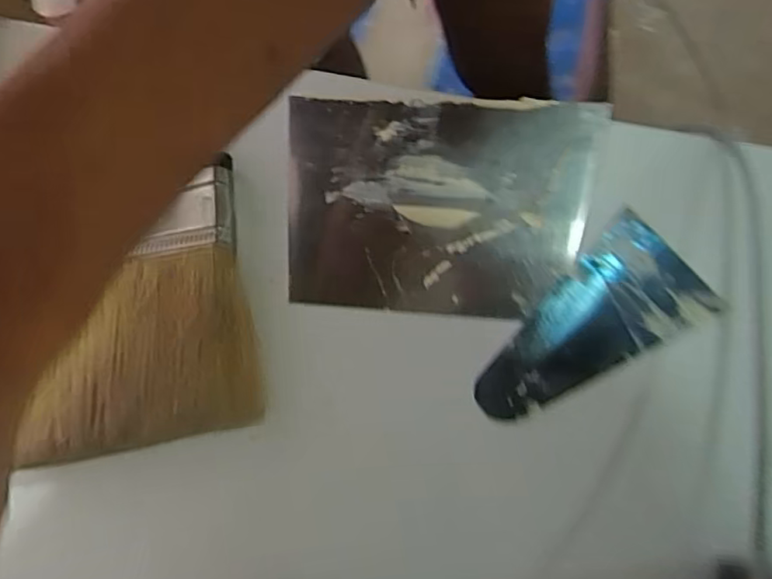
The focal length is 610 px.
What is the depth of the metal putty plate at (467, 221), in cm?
26.6
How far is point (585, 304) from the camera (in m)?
0.237
